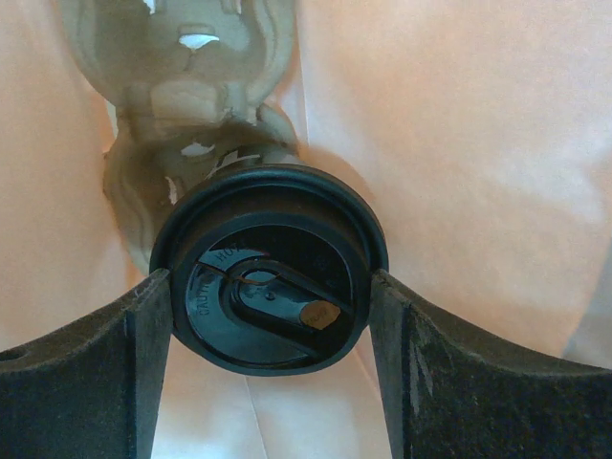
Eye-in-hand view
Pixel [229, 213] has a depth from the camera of 5.3 inches.
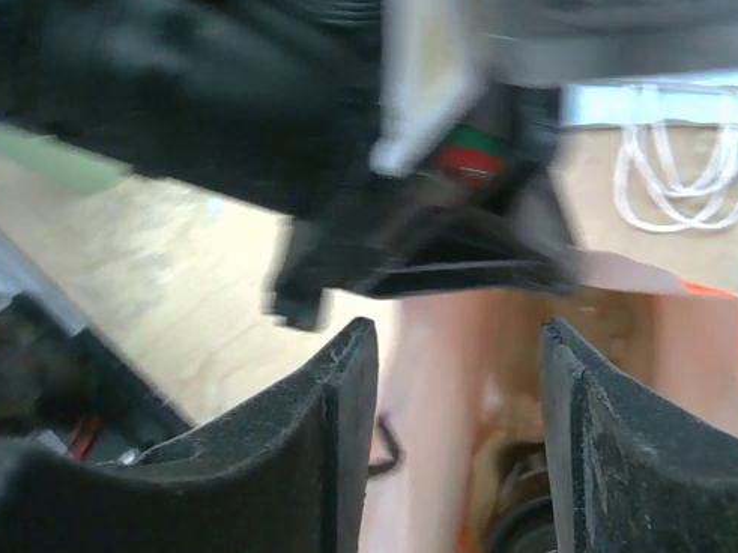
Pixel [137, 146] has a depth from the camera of 5.4 inches.
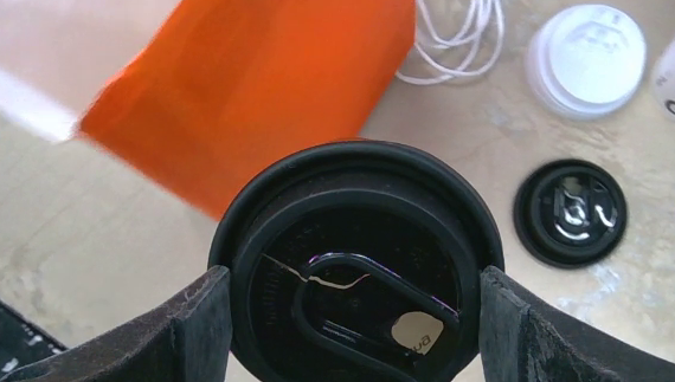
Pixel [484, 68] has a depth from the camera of 17.1 inches.
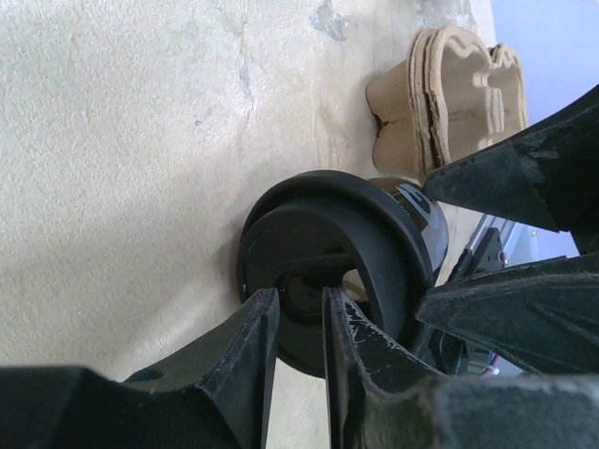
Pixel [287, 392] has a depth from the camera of 8.4 inches.
